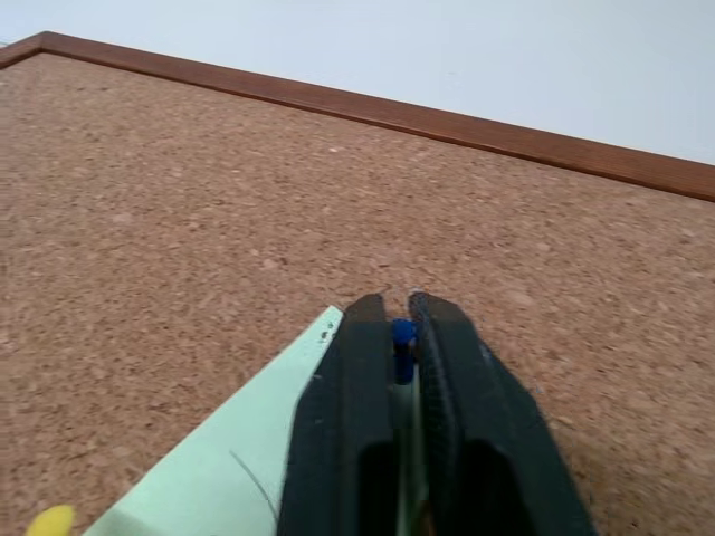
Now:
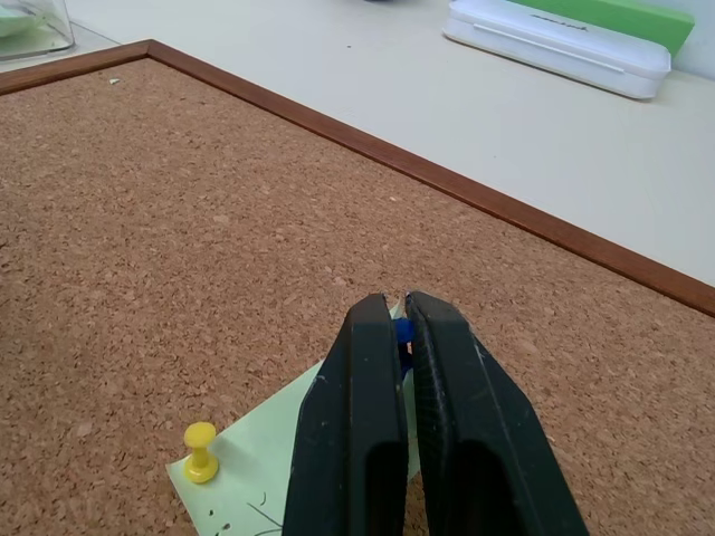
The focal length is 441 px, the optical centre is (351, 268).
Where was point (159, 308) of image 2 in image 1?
[38, 346]
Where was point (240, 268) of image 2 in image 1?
[144, 273]
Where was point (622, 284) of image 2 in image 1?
[634, 194]
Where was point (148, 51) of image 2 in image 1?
[40, 46]
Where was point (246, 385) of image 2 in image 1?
[149, 427]
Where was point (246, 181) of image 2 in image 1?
[153, 167]
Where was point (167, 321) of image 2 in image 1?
[48, 361]
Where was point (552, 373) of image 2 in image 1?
[557, 328]
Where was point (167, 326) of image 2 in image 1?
[47, 368]
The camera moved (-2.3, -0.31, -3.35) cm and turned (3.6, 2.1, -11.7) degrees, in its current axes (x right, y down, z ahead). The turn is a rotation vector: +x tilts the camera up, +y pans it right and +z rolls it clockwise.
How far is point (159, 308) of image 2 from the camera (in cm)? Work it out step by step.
In image 1: (38, 346)
Lens distortion: small
Without the rotation = (38, 346) rotated by (-3.6, -2.1, 11.7) degrees = (-2, 308)
Disparity in x = -2 - 159 = -161 px
Pixels from centre = -2 - 351 = -353 px
Depth = (focal length * move right - pixels from centre * move ahead) / disparity = (441 * (-2.3) - (-353) * (-3.35)) / (-161) = (-1014.3 - 1182.55) / (-161) = -2196.85 / (-161) = 13.6 cm
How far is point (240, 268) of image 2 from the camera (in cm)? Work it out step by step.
In image 1: (144, 273)
Lens distortion: small
Without the rotation = (144, 273) rotated by (-3.6, -2.1, 11.7) degrees = (125, 256)
Disparity in x = 125 - 240 = -115 px
Pixels from centre = 125 - 351 = -226 px
Depth = (focal length * move right - pixels from centre * move ahead) / disparity = (441 * (-2.3) - (-226) * (-3.35)) / (-115) = (-1014.3 - 757.1) / (-115) = -1771.4 / (-115) = 15.4 cm
